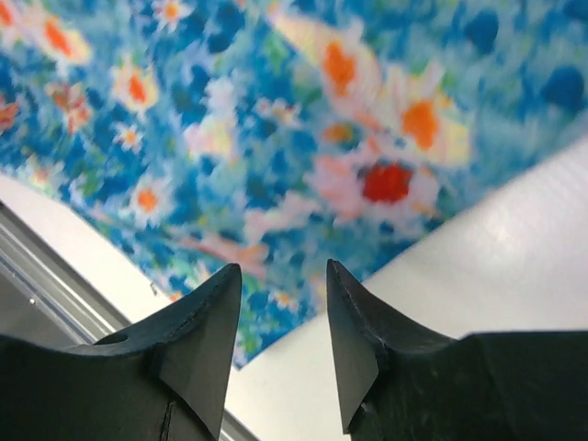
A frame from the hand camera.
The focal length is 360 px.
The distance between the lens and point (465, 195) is 6 inches.
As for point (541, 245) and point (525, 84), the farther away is point (541, 245).
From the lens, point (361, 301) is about 4 inches away.
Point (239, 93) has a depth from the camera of 6 inches.
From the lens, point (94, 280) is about 13 inches away.
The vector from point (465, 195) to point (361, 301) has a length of 3 inches.
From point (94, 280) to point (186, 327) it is 12 inches.
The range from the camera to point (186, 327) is 3 inches.
